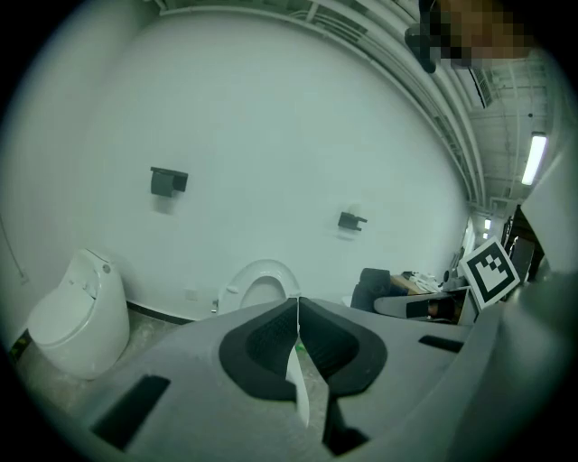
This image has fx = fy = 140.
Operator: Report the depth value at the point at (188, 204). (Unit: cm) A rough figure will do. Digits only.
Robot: 64
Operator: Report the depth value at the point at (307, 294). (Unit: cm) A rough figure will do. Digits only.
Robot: 100
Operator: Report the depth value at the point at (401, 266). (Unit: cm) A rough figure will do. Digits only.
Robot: 131
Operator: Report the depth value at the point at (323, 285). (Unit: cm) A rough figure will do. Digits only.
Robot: 103
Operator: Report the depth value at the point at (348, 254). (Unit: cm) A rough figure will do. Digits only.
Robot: 102
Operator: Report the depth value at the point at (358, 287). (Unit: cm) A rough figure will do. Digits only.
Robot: 20
